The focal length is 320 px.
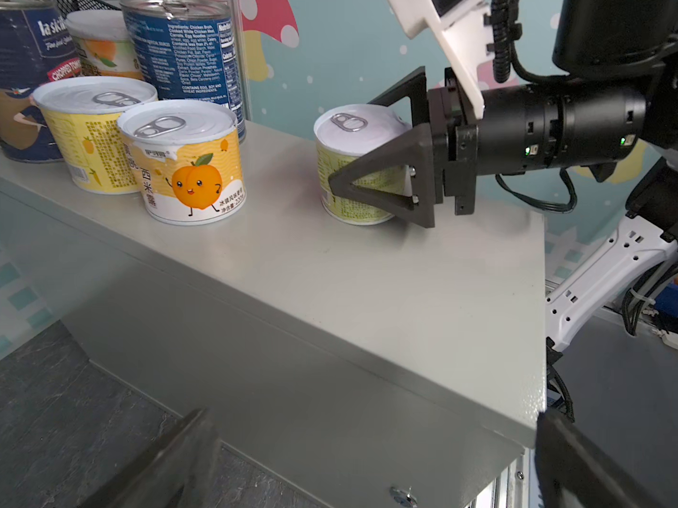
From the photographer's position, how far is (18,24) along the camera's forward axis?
250 mm

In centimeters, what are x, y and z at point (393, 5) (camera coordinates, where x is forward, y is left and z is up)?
(17.2, -3.1, 12.9)

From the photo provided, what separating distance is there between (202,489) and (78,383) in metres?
0.572

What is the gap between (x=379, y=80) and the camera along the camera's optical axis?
2.173 ft

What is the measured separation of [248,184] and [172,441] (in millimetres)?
241

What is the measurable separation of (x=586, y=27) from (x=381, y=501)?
0.385 m

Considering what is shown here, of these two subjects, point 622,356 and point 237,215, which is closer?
point 237,215

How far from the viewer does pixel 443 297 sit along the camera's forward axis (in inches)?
8.34

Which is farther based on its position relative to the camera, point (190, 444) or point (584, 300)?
point (584, 300)

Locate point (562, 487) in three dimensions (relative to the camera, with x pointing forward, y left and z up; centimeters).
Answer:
(7.6, -5.7, -5.5)

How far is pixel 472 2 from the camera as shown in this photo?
16.2cm

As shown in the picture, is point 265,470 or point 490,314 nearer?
point 490,314

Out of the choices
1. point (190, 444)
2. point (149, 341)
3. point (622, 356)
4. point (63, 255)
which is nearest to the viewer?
point (190, 444)

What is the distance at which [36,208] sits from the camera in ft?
0.947

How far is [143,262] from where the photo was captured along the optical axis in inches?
9.92

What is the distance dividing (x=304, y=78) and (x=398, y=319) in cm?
69.3

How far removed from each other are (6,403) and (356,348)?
593 millimetres

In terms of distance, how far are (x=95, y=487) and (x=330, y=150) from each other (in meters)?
0.496

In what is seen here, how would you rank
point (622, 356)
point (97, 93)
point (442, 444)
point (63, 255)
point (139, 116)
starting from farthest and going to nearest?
point (622, 356), point (63, 255), point (97, 93), point (139, 116), point (442, 444)

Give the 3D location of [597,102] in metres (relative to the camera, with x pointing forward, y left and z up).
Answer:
(0.179, -0.159, 0.088)

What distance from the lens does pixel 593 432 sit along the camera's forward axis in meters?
0.486

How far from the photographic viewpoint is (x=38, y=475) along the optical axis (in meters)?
0.449

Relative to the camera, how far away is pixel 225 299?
224 mm
